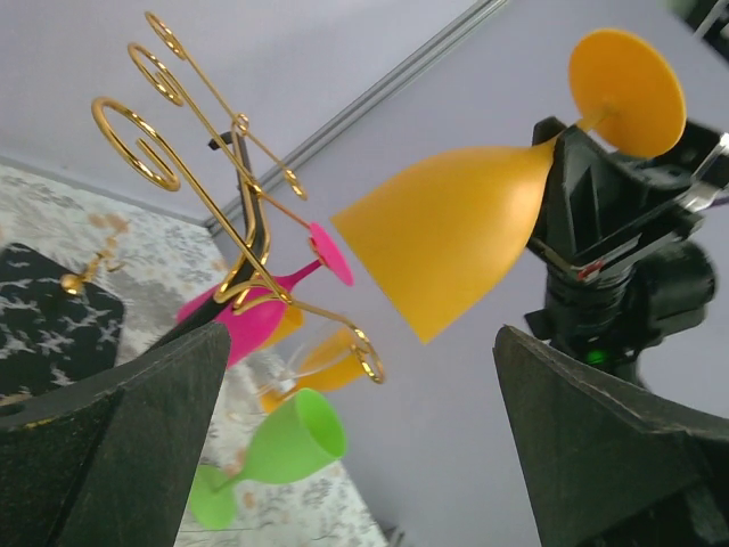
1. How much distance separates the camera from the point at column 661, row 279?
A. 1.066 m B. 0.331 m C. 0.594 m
B.
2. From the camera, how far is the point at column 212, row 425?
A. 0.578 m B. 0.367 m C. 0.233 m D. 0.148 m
A.
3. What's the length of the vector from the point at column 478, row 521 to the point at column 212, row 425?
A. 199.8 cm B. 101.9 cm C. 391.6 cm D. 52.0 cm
D.
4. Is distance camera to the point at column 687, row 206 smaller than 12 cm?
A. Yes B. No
B.
